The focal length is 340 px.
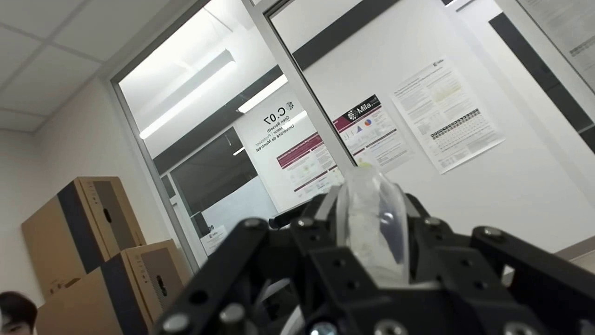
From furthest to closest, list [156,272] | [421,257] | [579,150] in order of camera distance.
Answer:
1. [579,150]
2. [156,272]
3. [421,257]

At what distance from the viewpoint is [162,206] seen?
3212 millimetres

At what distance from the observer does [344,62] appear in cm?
324.5

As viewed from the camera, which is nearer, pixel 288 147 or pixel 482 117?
pixel 482 117

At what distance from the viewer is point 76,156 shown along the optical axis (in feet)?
11.605

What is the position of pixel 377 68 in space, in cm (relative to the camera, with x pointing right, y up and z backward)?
(74.8, 92.1, -316.2)

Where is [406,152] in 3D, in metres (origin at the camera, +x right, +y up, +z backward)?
(1.016, 0.140, -3.149)

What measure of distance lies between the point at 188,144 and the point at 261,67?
3.952 feet

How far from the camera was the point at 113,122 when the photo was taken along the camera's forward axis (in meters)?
3.379

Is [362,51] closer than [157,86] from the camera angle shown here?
Yes

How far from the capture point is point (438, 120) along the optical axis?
3.044 meters

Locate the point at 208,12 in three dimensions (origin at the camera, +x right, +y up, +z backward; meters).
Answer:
(-0.838, 1.468, -3.240)

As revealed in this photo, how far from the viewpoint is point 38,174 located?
3.499 metres

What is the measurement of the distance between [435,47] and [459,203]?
139.9cm

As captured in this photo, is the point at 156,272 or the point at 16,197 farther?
the point at 16,197

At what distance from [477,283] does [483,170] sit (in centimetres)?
328.2

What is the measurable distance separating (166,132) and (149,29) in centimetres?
110.2

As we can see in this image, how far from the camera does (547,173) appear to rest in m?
2.828

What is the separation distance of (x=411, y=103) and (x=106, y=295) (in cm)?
283.6

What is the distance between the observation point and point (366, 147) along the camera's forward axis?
10.703 ft

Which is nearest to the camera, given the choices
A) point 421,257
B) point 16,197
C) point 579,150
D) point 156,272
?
point 421,257

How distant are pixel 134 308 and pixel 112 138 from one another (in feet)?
6.125

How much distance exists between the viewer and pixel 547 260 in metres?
0.105
